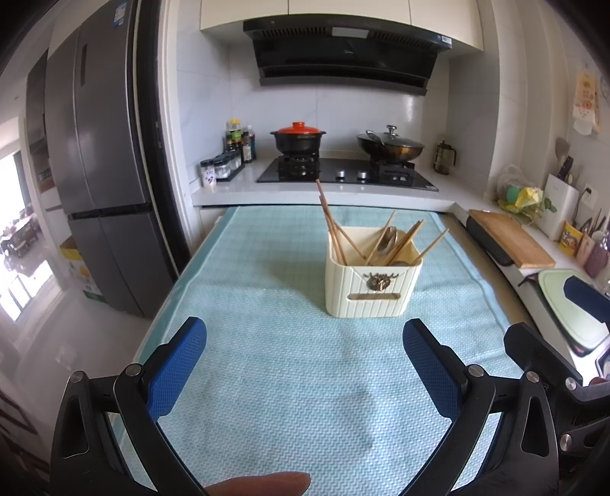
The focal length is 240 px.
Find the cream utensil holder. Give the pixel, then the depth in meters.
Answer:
(371,284), 0.375 meters

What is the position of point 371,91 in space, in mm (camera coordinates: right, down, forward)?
(373, -890, 1038)

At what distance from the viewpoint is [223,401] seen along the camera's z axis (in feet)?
0.959

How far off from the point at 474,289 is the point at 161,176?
1048mm

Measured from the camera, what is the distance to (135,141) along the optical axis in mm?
647

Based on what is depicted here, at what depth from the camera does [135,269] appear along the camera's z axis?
1.017 m

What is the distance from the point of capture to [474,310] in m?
0.418

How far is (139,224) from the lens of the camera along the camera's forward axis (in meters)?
0.856

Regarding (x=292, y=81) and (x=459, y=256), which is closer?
(x=459, y=256)

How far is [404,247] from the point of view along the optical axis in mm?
421

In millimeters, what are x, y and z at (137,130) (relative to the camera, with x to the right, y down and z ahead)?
(-616, -454, 621)

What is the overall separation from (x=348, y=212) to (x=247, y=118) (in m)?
0.871

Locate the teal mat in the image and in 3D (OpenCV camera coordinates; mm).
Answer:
(290, 381), at (-20, 199, 327)

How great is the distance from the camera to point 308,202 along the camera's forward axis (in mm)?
827

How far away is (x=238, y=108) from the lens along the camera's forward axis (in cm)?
113.0

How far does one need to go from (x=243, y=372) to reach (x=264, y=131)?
1.252 m

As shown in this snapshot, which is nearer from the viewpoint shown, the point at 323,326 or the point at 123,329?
the point at 323,326

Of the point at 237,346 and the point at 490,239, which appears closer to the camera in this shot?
the point at 237,346

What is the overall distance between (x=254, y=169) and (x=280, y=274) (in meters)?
0.730
